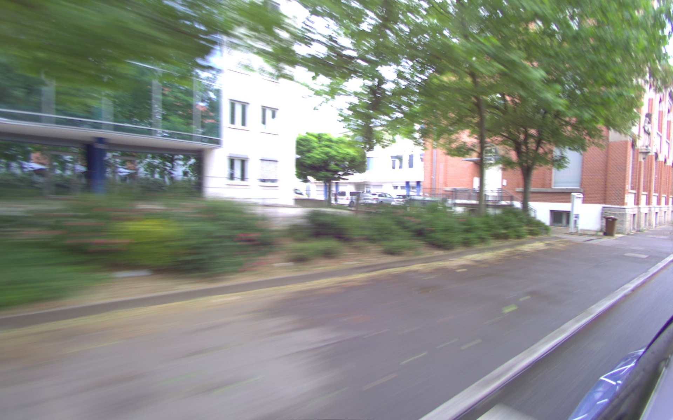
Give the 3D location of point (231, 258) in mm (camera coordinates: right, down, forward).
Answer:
(-1598, 806, 5548)

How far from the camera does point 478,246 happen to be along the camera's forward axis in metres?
9.72

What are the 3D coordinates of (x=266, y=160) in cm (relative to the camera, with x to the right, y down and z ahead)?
(-417, -279, 2227)

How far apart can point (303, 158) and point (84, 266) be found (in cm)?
2108

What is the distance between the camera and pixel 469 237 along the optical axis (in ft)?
31.9

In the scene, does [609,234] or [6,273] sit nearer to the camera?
[6,273]

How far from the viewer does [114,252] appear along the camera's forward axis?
4748mm

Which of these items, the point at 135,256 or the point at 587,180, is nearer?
the point at 135,256

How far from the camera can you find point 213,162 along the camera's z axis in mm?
20034

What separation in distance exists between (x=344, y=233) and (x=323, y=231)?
1.56ft

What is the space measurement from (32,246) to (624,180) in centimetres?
2265

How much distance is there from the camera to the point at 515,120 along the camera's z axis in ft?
47.2

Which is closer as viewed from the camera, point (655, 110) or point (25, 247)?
point (25, 247)

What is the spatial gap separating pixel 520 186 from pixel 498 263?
15.3 meters

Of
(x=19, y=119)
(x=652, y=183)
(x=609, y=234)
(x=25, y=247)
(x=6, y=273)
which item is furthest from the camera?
(x=652, y=183)

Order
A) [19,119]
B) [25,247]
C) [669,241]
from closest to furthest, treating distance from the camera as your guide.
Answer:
[25,247], [19,119], [669,241]

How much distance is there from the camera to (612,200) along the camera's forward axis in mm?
17785

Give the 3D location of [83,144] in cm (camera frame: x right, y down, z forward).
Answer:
(-1264, -304, 1771)

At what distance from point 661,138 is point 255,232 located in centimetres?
3053

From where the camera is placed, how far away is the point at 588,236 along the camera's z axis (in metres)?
15.2

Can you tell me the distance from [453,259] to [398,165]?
33.6 meters

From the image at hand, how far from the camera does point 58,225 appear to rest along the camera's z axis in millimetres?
4608

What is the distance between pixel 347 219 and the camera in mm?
7880
